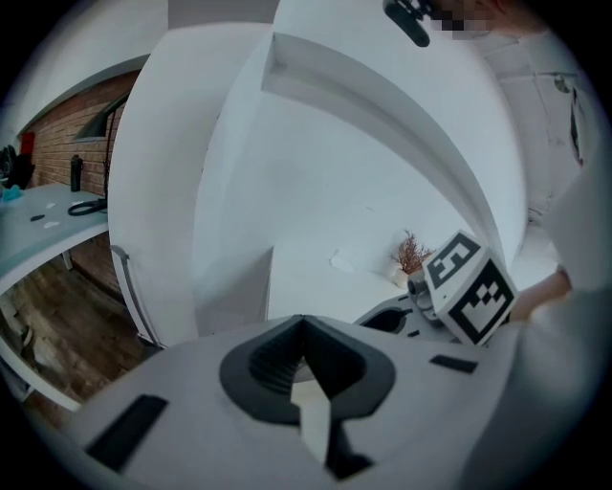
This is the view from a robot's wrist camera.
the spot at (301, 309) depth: 301 mm
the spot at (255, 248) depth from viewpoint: 575 mm
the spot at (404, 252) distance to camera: 632 mm
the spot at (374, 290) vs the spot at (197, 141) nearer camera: the spot at (197, 141)
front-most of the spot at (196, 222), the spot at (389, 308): the spot at (389, 308)
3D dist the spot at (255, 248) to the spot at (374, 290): 510 mm
